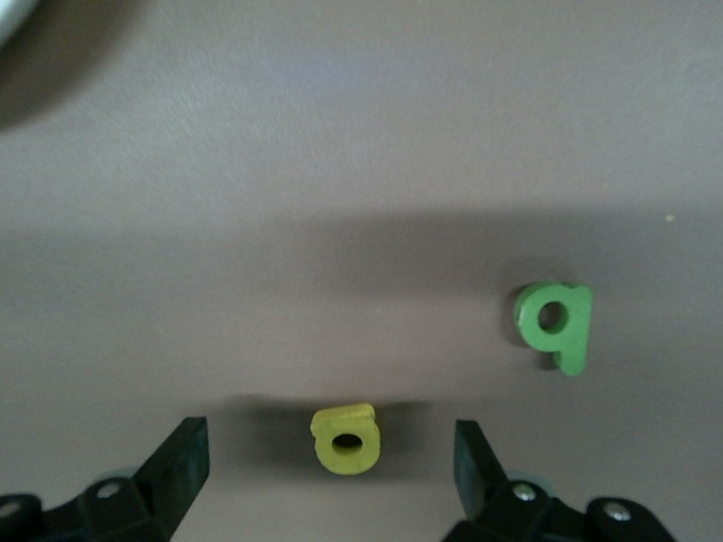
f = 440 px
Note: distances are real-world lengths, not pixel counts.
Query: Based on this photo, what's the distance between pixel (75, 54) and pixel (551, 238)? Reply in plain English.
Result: Just about 0.174 meters.
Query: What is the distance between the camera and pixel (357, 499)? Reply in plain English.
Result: It's 0.176 meters away.
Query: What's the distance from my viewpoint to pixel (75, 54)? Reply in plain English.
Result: The depth is 0.146 meters.
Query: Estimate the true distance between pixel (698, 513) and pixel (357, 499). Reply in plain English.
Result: 0.134 meters or so.
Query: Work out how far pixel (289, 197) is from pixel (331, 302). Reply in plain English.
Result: Estimated: 0.040 meters.
